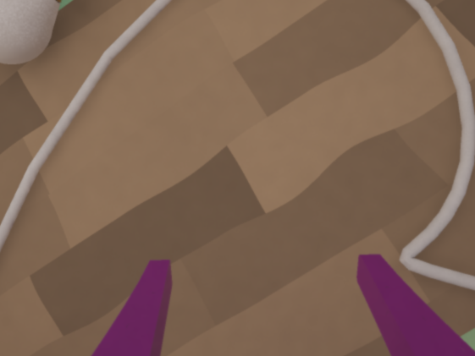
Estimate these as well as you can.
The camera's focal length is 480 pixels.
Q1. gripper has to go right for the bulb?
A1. No

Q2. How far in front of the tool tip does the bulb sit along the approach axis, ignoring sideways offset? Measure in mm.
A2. Roughly 77 millimetres

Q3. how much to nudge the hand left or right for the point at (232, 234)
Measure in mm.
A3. 9 millimetres left

